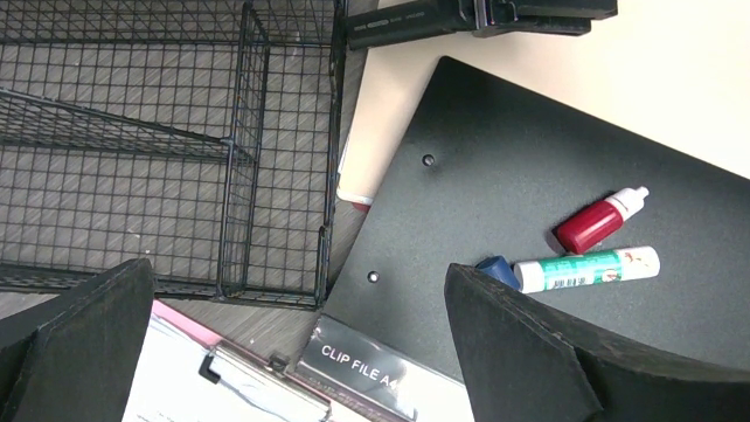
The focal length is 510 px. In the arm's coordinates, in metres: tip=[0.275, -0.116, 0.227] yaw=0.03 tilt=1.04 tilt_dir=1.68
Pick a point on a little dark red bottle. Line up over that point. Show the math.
Little dark red bottle: at (592, 225)
Where the gripper would land: (338, 282)
Error right in the picture ≈ 0.159 m
Error up in the picture ≈ 0.034 m
Picture right, in the arm's axes = (cos(yaw), sin(yaw)) = (cos(0.03), sin(0.03)) = (1.000, 0.030)
Picture up, in the arm's axes = (-sin(yaw), cos(yaw)) = (-0.030, 1.000)
Move = error right × picture right + error up × picture up = 0.159 × (1.000, 0.030) + 0.034 × (-0.030, 1.000) = (0.158, 0.039) m
Goal = tip + move = (0.275, -0.116) + (0.158, 0.039) = (0.433, -0.077) m
Distance to move = √(0.158² + 0.039²) = 0.163 m
Lined up to begin with (within 0.02 m)? 0.163 ≥ 0.02, so no
